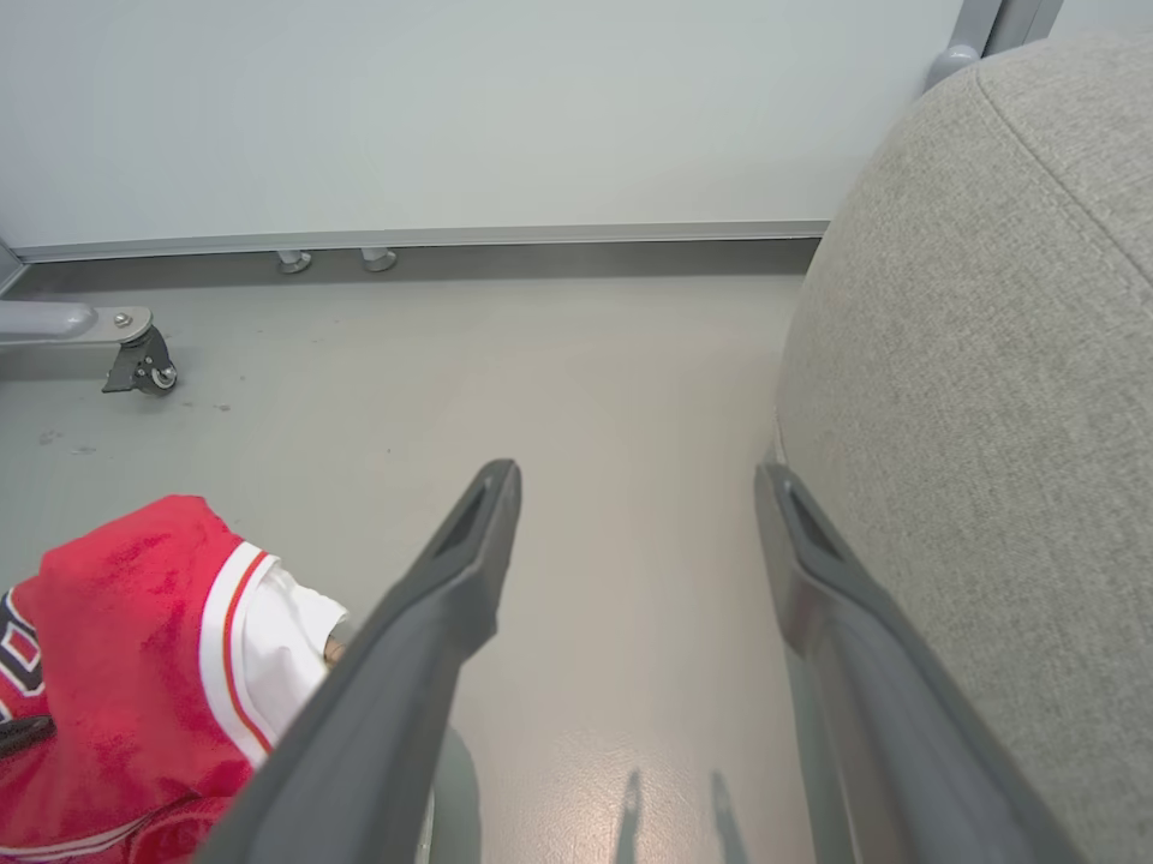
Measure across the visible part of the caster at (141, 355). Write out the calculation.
Actual size ~ 5.5 cm
Endpoints: (139, 390), (143, 333)
Size in pixels = sqrt((143 - 139)**2 + (390 - 333)**2) = 57 px
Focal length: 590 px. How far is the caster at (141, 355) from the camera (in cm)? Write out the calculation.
Distance from the camera = focal length * actual size / size in pixels = 590 * 5.5 / 57 = 56.9 cm
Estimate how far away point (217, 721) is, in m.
0.27
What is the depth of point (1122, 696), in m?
0.12
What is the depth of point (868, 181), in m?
0.27
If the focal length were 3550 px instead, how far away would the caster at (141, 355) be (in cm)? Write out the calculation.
Distance from the camera = focal length * actual size / size in pixels = 3550 * 5.5 / 57 = 342.5 cm
